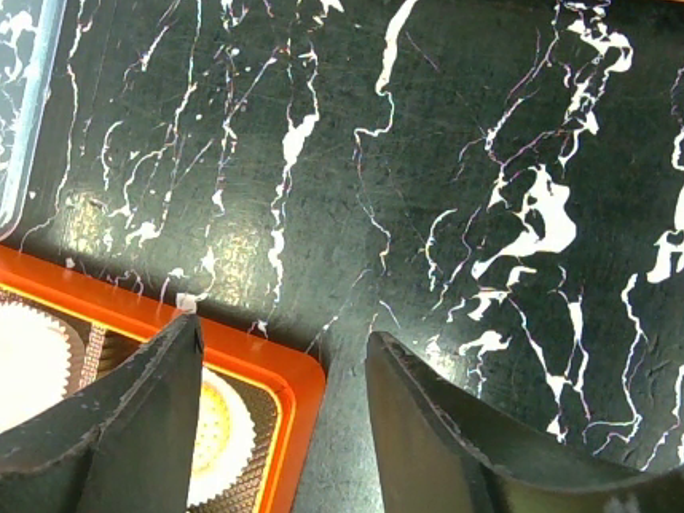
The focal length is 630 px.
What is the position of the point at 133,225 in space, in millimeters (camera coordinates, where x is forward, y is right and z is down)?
(343, -118, -18)

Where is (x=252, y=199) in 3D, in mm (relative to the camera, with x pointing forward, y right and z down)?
(326, -47, -30)

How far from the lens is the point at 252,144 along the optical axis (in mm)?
325

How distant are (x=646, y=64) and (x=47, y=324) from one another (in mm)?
314

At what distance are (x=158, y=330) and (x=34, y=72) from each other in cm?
18.5

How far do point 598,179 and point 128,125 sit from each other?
0.797ft

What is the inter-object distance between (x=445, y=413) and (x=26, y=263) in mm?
313

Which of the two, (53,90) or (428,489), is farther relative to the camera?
(53,90)

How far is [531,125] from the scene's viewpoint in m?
0.293

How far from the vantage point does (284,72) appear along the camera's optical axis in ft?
1.050

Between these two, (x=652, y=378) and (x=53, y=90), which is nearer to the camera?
(x=652, y=378)

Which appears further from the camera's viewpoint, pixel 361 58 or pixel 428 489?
pixel 361 58

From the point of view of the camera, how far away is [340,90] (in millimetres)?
313

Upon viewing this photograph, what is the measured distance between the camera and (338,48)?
31.3cm

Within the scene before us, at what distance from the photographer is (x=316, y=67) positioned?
1.037 feet

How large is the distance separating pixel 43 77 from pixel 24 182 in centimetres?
6.4

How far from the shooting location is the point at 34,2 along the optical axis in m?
0.355

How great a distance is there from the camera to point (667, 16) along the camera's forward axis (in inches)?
10.98

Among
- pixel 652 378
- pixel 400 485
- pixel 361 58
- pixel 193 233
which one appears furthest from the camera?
pixel 193 233

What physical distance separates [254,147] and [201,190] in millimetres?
37

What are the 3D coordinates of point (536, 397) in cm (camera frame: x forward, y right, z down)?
(29.6, 8.9, 6.5)

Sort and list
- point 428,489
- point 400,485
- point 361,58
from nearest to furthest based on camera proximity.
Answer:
point 428,489, point 400,485, point 361,58

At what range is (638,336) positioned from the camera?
285 millimetres
